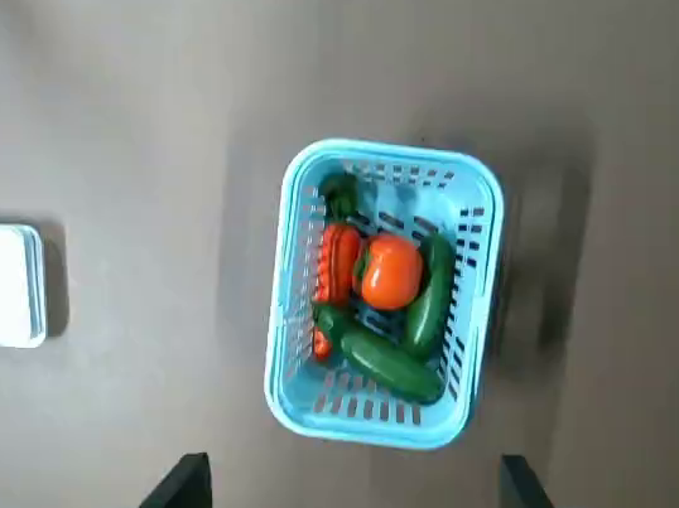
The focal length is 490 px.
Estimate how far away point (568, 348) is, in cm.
60.4
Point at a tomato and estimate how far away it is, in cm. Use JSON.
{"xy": [389, 272], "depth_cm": 51.7}
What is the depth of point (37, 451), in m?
0.632
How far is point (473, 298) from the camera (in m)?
0.462
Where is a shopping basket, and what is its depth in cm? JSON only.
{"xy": [473, 225], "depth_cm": 49.4}
